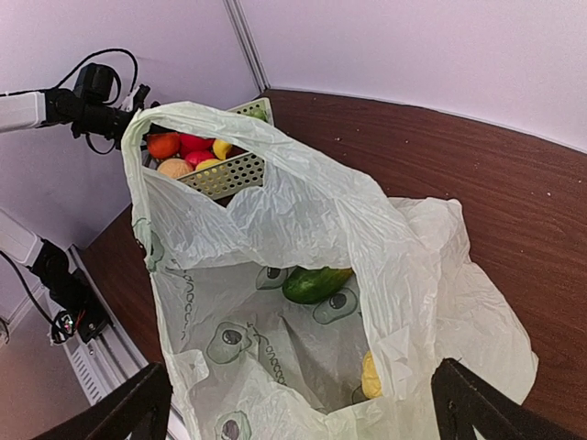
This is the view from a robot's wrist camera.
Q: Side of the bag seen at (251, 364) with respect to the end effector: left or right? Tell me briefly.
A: Left for the bag.
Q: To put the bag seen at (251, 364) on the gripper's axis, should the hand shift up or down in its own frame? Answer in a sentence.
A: You'd move down.
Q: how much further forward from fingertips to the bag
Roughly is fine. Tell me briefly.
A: Roughly 14 centimeters ahead of the tips.
